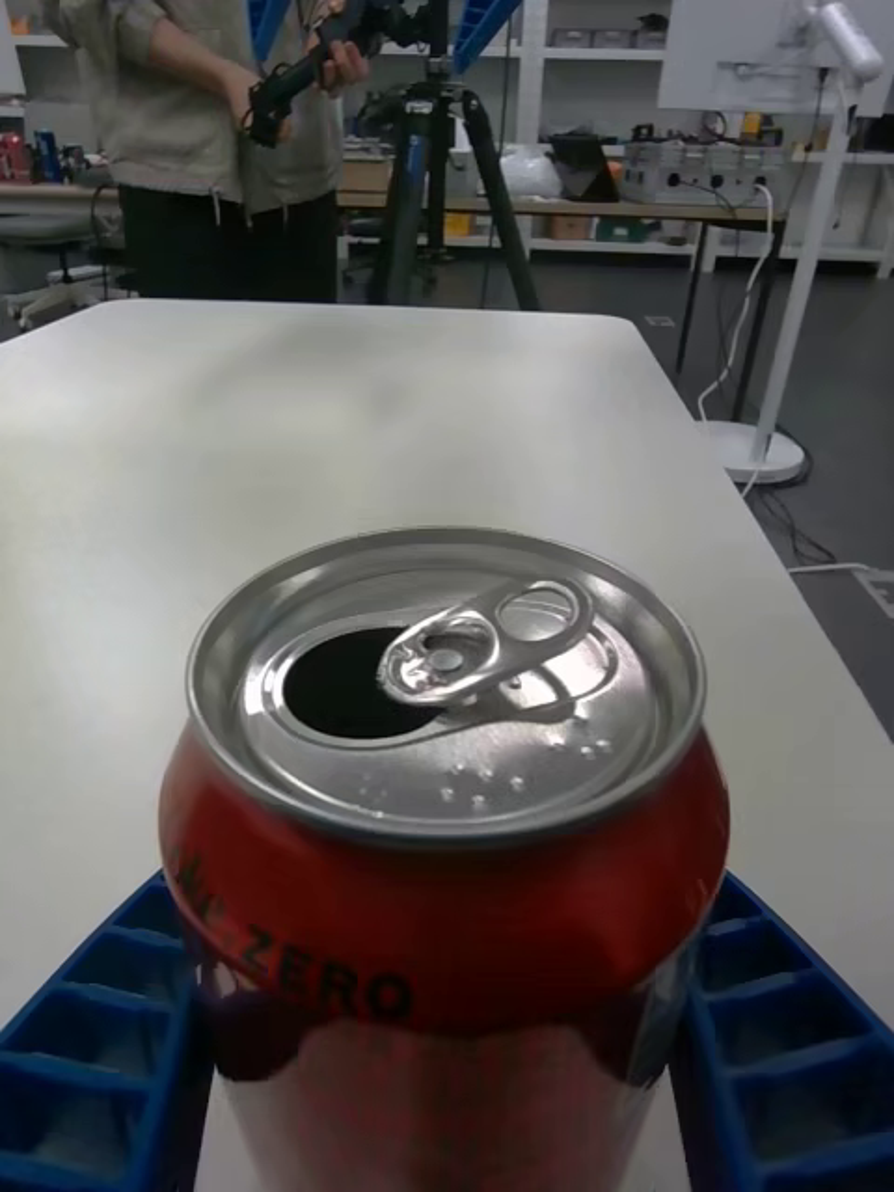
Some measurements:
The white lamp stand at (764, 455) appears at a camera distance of 233.8 cm.
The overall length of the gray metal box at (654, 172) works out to 45.7 cm.
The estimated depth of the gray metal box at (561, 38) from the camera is 422.0 cm.
